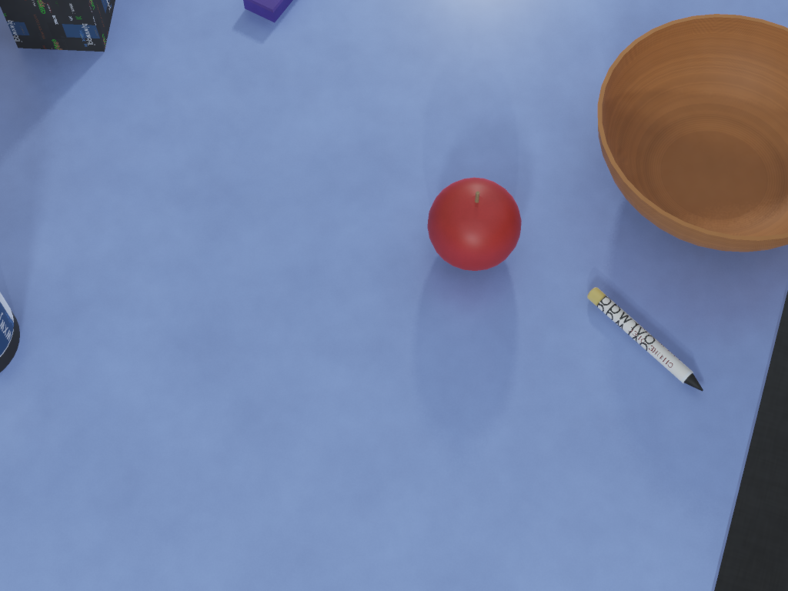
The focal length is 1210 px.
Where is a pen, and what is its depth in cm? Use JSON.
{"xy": [643, 338], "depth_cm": 79.3}
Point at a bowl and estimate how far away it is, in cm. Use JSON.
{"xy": [702, 130], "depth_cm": 87.6}
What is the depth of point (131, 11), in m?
0.94
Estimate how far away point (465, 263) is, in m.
0.80
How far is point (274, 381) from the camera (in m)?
0.79
